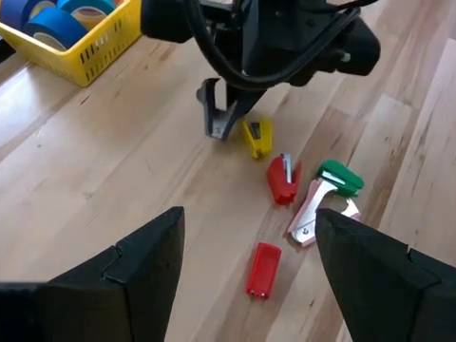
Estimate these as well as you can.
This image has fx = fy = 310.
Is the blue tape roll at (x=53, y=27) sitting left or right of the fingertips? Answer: left
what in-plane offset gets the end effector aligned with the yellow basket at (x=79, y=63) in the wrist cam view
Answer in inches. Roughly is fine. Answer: left 6, up 2
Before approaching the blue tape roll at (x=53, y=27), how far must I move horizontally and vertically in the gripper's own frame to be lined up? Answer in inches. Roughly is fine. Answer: left 6, up 3
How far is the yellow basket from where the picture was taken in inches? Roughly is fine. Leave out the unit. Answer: 11
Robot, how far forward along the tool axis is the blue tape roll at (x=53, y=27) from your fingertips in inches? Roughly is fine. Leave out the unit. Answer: 8
